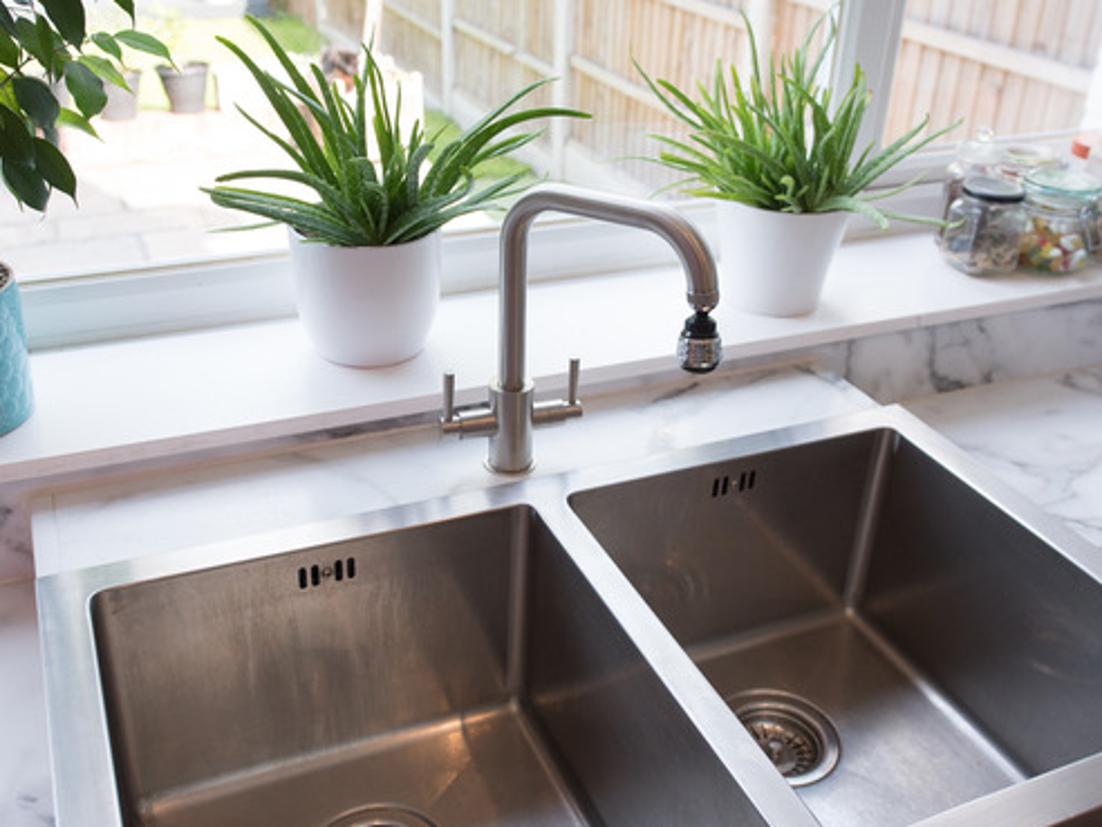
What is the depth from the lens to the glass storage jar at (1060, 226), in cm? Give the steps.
Edges: (1060, 165), (1060, 274)
Actual size across the line of sight: about 13.8 cm
Apparent size = 274 - 165 = 109 px
Focal length: about 1170 px
Depth = focal length * actual size / apparent size = 1170 * 13.8 / 109 = 148.1 cm
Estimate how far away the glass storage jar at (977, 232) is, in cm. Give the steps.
Edges: (982, 174), (982, 277)
Actual size across the line of sight: about 12.8 cm
Apparent size = 277 - 174 = 103 px
Depth = focal length * actual size / apparent size = 1170 * 12.8 / 103 = 145.4 cm
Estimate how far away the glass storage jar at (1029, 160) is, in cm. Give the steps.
Edges: (998, 162), (1061, 162)
Actual size across the line of sight: about 8.1 cm
Apparent size = 1061 - 998 = 63 px
Depth = focal length * actual size / apparent size = 1170 * 8.1 / 63 = 150.4 cm
